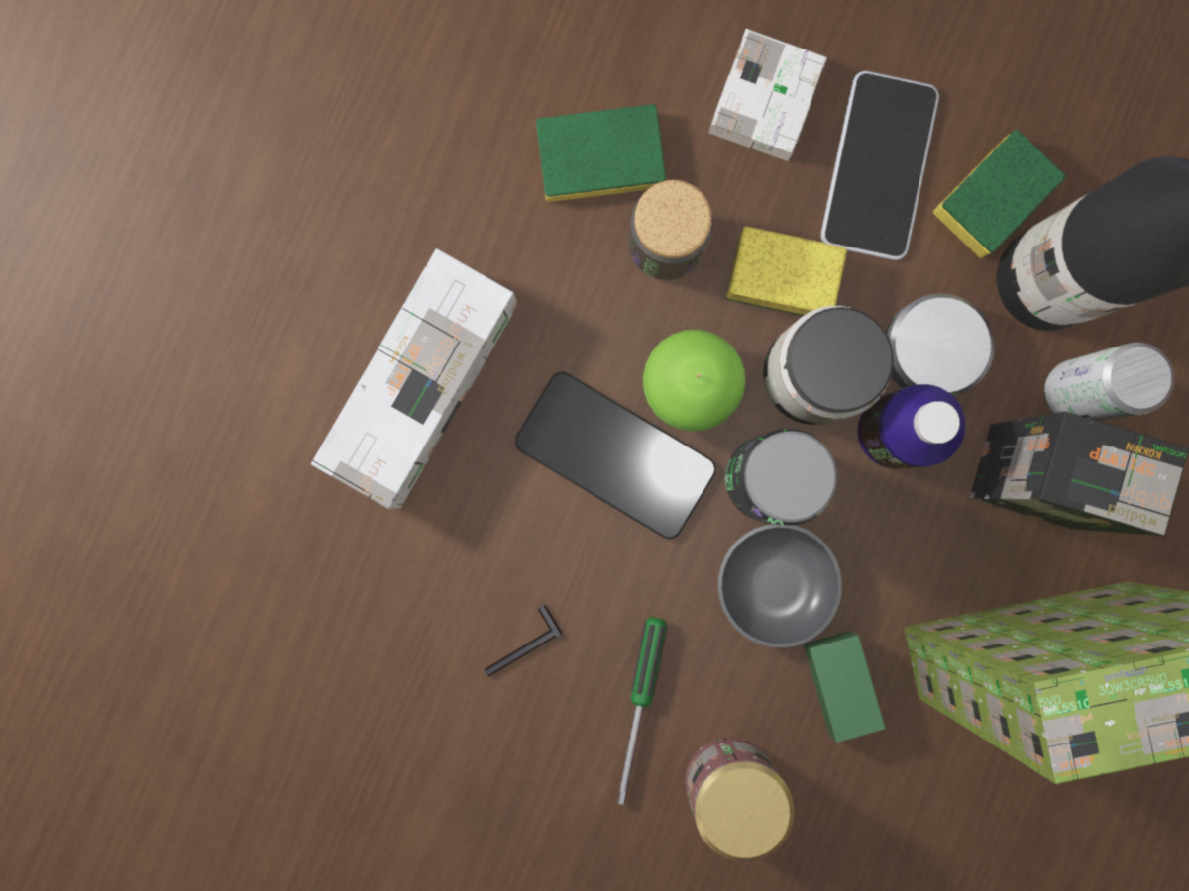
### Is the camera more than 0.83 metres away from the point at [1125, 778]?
yes

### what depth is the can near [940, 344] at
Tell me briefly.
The camera is 1.080 metres from the can near [940, 344].

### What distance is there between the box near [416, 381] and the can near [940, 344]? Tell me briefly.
That's roughly 0.422 metres.

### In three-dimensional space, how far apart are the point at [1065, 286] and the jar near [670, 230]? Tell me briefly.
About 0.294 metres.

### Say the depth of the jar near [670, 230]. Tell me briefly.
Looks like 1.010 metres.

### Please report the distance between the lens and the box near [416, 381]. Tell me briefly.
1.044 metres or so.

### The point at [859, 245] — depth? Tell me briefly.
About 1.109 metres from the camera.

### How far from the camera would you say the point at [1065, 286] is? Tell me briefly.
Looks like 0.982 metres.

